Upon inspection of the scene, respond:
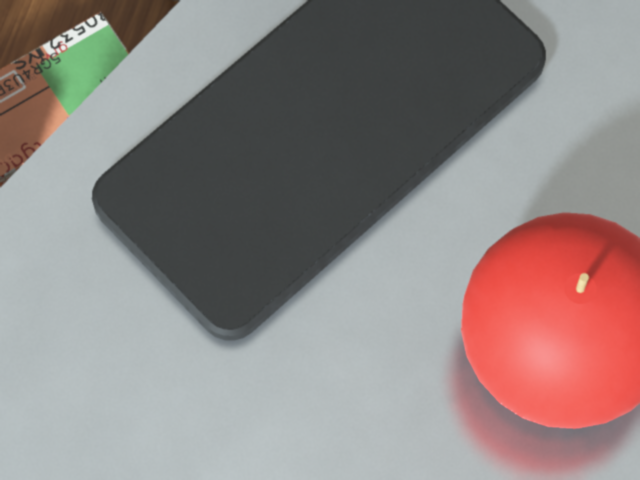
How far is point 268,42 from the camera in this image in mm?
738

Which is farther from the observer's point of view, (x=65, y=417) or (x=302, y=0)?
(x=302, y=0)

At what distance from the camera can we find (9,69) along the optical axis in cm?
136.2

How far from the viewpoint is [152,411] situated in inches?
27.70

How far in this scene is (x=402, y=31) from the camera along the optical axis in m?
0.740

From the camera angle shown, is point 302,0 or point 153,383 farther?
point 302,0

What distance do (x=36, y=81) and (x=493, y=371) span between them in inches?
29.21

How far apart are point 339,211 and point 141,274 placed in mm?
67

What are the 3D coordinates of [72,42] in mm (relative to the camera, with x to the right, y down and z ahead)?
(-152, -121, 1369)

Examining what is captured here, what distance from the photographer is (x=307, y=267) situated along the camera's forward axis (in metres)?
0.711

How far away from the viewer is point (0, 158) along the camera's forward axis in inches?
52.85

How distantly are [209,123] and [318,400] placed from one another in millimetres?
99

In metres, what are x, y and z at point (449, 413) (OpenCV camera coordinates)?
(0.041, 0.055, 0.704)

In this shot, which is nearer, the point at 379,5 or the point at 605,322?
the point at 605,322

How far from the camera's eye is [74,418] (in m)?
0.703

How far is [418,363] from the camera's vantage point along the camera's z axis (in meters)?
0.709

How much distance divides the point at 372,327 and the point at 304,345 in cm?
2.3
